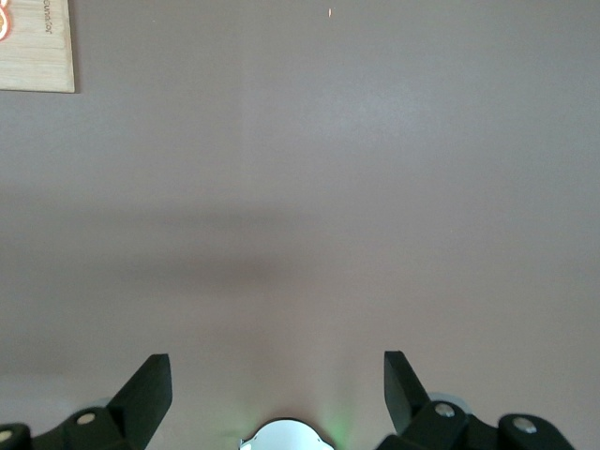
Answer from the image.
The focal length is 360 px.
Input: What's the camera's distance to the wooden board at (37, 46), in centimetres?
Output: Around 58.1 cm.
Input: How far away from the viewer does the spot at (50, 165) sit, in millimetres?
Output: 623 mm.
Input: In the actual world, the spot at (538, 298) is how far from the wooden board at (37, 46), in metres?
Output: Somewhere around 0.958 m.
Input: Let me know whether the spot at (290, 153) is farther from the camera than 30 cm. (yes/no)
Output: yes
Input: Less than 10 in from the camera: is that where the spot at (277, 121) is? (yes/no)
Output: no
